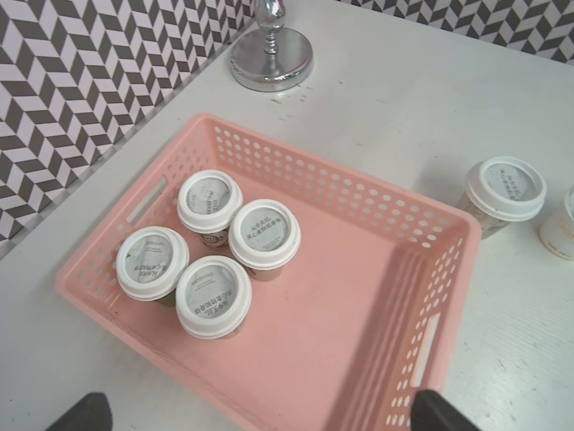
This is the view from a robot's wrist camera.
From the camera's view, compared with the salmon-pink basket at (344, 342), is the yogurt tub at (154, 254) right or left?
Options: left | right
left
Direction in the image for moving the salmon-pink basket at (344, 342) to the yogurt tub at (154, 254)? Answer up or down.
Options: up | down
up
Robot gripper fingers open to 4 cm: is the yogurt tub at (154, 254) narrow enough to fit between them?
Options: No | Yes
No
